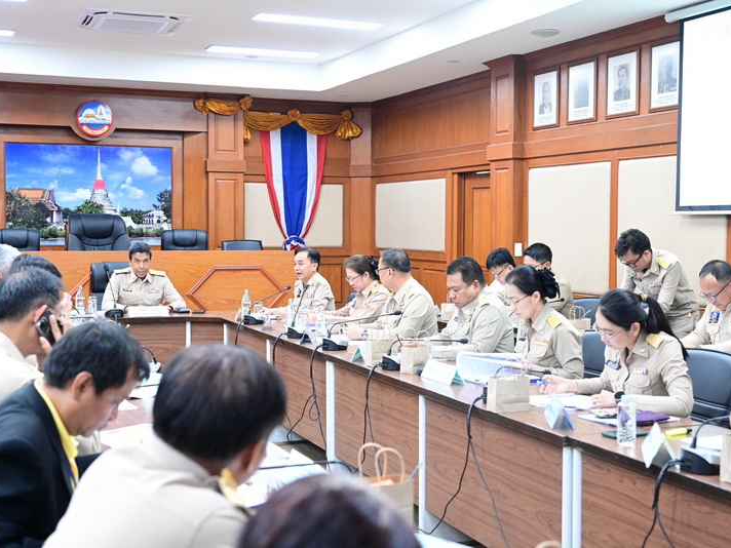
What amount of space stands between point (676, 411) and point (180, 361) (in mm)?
2309

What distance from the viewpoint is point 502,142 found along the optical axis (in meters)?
8.04

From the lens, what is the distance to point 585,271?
7.28 metres

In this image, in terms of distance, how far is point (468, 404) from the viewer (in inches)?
125

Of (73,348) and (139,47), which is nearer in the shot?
(73,348)

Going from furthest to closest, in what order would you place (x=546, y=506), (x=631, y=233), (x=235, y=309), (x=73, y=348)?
(x=235, y=309) → (x=631, y=233) → (x=546, y=506) → (x=73, y=348)

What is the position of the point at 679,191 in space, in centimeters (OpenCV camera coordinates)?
(228, -60, 625)

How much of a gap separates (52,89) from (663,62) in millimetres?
6445

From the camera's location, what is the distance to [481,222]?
892 centimetres

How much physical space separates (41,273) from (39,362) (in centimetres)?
74

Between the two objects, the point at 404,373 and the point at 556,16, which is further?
the point at 556,16

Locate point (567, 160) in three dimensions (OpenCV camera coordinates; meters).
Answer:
(1.75, -0.98, 7.46)

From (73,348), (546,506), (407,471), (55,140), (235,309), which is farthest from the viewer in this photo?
(55,140)

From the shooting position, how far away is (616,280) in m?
6.93

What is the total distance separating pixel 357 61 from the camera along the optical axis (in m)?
9.00

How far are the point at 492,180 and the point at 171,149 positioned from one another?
4027mm

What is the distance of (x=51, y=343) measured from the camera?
2313 mm

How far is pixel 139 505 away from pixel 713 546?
168 centimetres

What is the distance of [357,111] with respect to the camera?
10765 mm

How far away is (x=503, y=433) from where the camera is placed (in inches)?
120

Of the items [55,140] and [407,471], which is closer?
[407,471]

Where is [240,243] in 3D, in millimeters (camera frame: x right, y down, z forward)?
(-1309, -318, 8986)

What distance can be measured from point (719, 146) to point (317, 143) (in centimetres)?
570
